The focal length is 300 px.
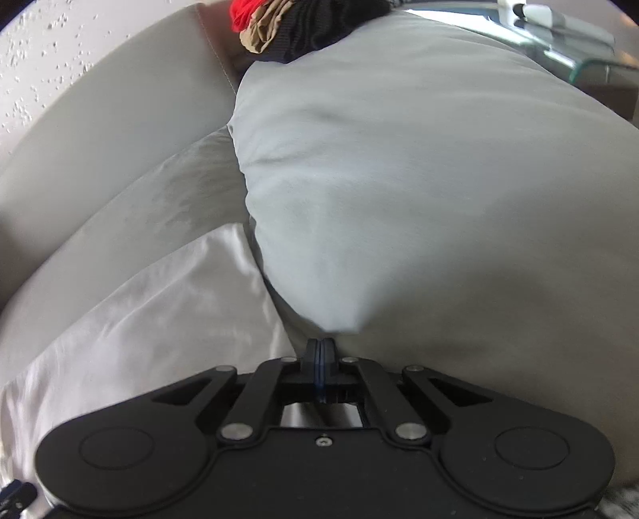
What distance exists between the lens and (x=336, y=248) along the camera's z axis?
153mm

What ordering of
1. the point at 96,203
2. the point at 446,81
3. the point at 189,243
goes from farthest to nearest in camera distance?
the point at 96,203 > the point at 189,243 > the point at 446,81

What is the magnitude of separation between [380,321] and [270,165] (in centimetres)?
16.8

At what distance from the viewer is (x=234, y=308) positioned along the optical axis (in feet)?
0.604

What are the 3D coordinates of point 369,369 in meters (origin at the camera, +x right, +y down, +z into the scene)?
(0.014, 0.029, 0.092)

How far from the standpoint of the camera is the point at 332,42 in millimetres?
275

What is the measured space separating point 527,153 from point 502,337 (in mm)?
85

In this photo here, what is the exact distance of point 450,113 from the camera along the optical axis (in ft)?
0.429

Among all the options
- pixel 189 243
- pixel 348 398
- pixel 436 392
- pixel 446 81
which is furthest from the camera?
pixel 189 243

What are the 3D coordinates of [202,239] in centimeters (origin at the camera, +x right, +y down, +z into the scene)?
(-10.4, -3.3, 23.8)

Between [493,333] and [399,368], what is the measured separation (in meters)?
0.039

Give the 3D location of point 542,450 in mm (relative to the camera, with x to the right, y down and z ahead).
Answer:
(45, 36, 43)

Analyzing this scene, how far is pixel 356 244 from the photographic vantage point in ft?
0.471

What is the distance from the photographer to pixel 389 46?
0.209m

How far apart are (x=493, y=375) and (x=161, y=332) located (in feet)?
0.654

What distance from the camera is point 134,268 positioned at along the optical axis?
0.259 meters

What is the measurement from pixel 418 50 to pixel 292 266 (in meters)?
0.203

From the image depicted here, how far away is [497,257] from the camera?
4.04 inches

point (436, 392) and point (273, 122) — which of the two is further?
point (273, 122)

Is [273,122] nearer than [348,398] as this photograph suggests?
No

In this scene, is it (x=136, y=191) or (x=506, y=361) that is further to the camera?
(x=136, y=191)

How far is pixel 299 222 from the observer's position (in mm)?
180
